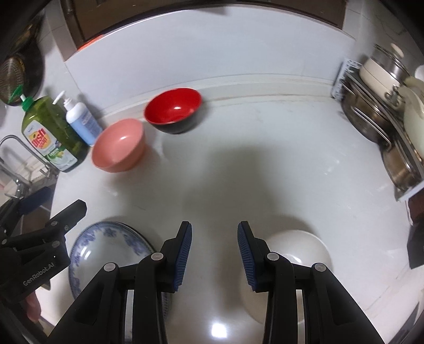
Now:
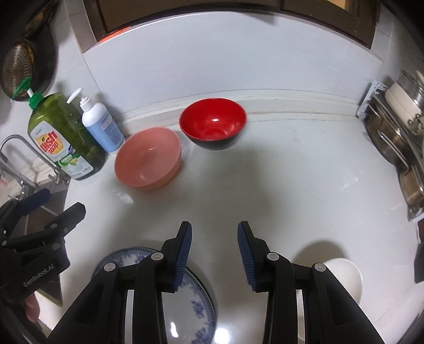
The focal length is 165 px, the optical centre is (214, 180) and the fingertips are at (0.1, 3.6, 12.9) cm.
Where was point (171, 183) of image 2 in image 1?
[138, 165]
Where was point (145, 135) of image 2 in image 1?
[117, 127]
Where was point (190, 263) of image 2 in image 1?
[151, 235]
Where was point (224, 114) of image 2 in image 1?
[184, 102]
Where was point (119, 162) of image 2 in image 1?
[95, 151]
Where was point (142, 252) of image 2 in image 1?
[111, 225]
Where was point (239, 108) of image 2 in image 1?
[197, 94]
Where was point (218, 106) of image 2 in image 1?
[179, 95]
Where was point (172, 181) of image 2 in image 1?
[138, 163]
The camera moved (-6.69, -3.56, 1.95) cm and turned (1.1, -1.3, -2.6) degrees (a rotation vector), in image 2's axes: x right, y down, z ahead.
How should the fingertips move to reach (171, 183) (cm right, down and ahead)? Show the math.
Same point in image 1: (138, 165)
Lens distortion: too large to triangulate
Depth by eye ≈ 29.3 cm
Right of the camera = (x - centre x) · depth / focal length = (171 - 214) · 29.3 / 165 = -7.6 cm
Down from the camera = (y - centre y) · depth / focal length = (183 - 180) · 29.3 / 165 = 0.5 cm
From the fingertips = (right, down, depth) - fingertips = (-7.6, 0.5, 29.3) - (0.1, 3.6, 12.9) = (-7.7, -3.1, 16.4) cm
Between the fingers? no
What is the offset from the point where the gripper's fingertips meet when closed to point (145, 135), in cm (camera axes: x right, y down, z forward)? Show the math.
Same point in image 1: (117, 127)
Lens distortion: too large to triangulate
Depth by eye ≈ 29.6 cm
Right of the camera ≈ -13.7 cm
Down from the camera ≈ -9.0 cm
From the fingertips = (right, down, depth) - fingertips = (-13.7, -9.0, 29.6) - (0.1, 3.6, 12.9) = (-13.8, -12.6, 16.7) cm
Between the fingers? no
